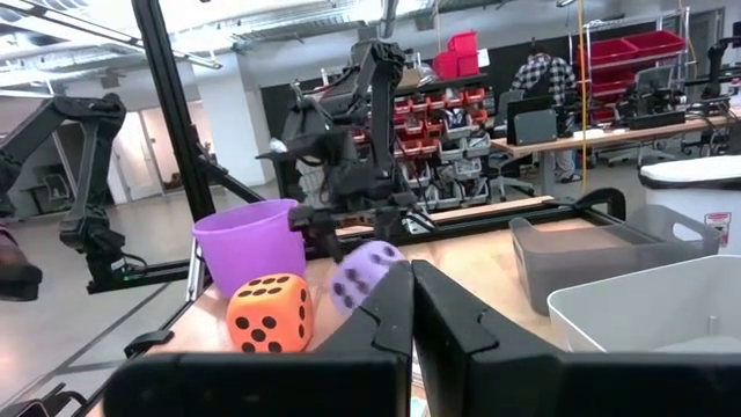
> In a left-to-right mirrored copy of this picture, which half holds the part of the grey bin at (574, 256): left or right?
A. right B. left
B.
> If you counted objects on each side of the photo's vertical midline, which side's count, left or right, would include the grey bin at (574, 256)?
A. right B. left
A.
